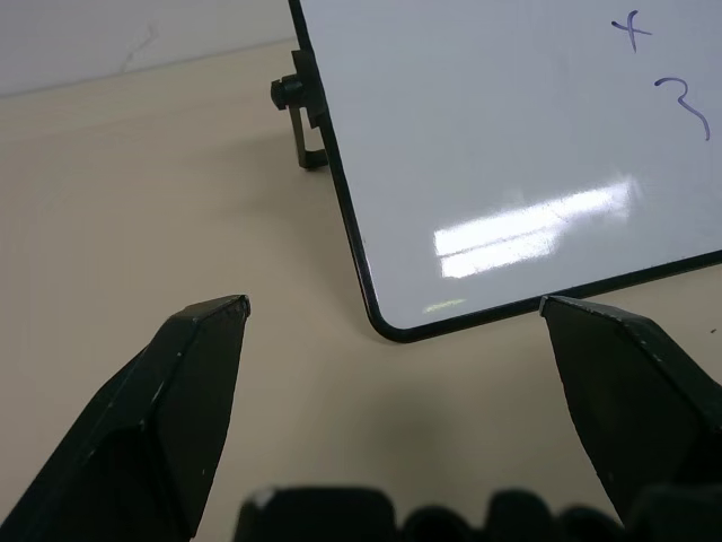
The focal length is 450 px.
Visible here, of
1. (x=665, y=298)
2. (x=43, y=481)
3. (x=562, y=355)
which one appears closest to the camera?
(x=43, y=481)

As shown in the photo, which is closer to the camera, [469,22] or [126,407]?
[126,407]

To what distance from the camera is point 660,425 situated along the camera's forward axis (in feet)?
0.216

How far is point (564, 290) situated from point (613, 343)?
11.3 cm

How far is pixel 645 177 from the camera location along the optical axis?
0.192m

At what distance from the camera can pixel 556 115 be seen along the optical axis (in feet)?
0.659

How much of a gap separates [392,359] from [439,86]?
0.125 meters

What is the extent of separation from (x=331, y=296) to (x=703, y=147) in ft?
0.585

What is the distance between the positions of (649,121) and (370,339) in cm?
15.8

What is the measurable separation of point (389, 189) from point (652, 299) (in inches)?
4.64

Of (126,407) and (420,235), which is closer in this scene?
(126,407)

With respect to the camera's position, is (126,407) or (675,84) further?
(675,84)

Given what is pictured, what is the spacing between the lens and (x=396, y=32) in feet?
0.674

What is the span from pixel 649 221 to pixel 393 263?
0.112 meters

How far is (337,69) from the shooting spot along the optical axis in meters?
0.200

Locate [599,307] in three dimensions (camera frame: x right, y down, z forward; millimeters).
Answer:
(48, 7, 90)

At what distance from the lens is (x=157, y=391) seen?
0.062 metres

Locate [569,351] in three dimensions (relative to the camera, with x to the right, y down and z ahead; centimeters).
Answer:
(4.3, 1.6, 9.2)

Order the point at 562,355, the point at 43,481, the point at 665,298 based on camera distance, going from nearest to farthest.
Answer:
the point at 43,481
the point at 562,355
the point at 665,298

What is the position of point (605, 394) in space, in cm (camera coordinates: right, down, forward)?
(4.3, 2.2, 7.9)

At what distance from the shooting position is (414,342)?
0.598 feet

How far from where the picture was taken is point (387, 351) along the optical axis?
0.180m

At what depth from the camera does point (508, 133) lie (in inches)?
7.85
